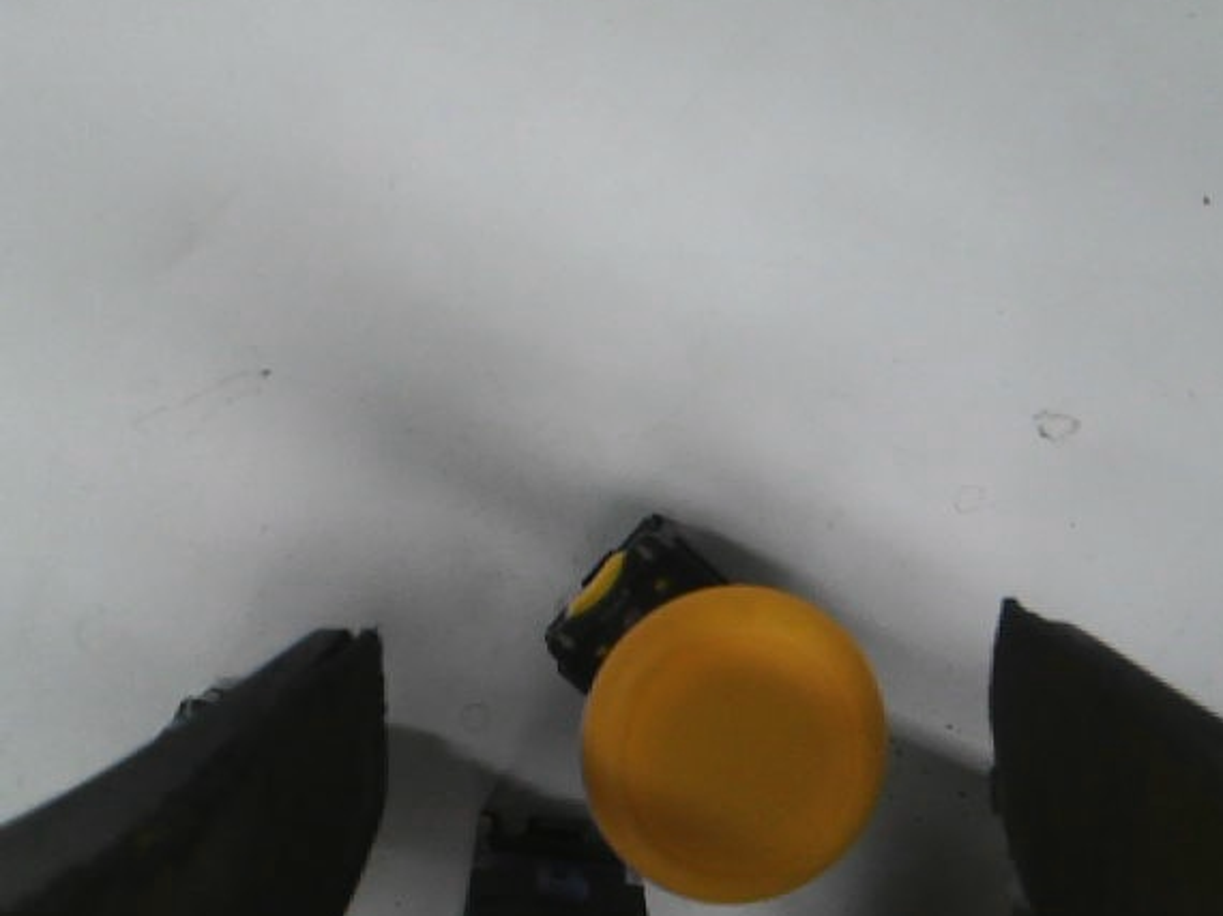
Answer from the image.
**Question:** gripper aperture needed for the yellow button? Report lengths in cm. Answer in JSON.
**Answer:** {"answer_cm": 3.9}

**Question:** What depth would a depth sensor at the camera report for the yellow button? Report lengths in cm. Answer in JSON.
**Answer:** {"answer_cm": 13.0}

**Question:** Length of the straight line joining the yellow button at (734, 743) and the white table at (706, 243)? Report lengths in cm. Answer in JSON.
**Answer:** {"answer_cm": 10.6}

